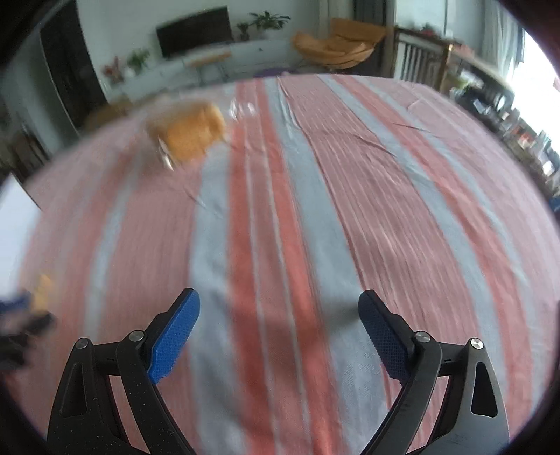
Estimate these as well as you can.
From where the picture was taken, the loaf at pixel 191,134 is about 18.3 cm away.
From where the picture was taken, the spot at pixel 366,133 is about 21.5 cm away.
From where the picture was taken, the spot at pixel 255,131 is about 22.8 cm away.
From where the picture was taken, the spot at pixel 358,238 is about 14.1 cm away.
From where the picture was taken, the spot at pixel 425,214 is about 14.7 cm away.
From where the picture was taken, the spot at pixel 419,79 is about 120.3 cm away.
